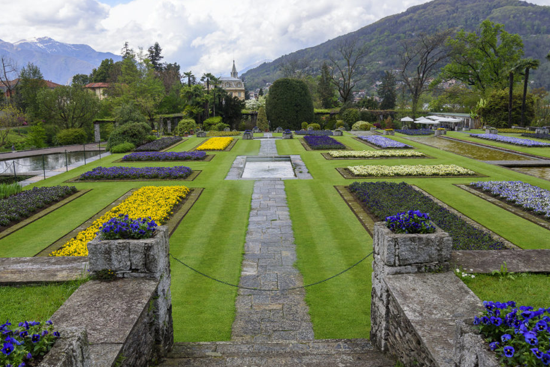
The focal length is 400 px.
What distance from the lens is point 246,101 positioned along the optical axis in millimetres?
71692

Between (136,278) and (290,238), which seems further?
(290,238)

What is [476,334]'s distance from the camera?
2.96 m

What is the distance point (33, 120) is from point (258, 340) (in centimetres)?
4667

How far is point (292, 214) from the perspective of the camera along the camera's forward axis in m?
12.4

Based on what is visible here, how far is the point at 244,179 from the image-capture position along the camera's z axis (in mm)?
17719

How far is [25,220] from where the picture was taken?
11734mm

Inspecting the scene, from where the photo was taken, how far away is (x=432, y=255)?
526cm

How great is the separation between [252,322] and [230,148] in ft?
76.1

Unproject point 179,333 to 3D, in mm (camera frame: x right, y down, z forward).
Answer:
(-1439, 2244, 6024)

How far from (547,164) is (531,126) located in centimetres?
2199

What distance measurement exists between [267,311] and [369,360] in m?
2.29

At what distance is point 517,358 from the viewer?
2651 mm

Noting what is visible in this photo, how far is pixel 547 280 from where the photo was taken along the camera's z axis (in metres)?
5.77

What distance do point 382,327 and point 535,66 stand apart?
43.7m

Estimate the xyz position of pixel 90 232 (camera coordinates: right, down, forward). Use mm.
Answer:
(-4615, 1242, 10139)

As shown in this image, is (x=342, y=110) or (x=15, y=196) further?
(x=342, y=110)

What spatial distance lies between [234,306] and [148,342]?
2.41m

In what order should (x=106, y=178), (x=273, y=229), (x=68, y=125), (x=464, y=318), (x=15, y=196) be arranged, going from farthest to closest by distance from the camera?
(x=68, y=125)
(x=106, y=178)
(x=15, y=196)
(x=273, y=229)
(x=464, y=318)

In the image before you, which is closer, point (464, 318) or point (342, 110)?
point (464, 318)

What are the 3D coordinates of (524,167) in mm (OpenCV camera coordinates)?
(12457, -791, 20163)

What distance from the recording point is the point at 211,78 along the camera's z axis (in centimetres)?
5262

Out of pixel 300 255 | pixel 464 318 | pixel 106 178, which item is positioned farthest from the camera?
pixel 106 178
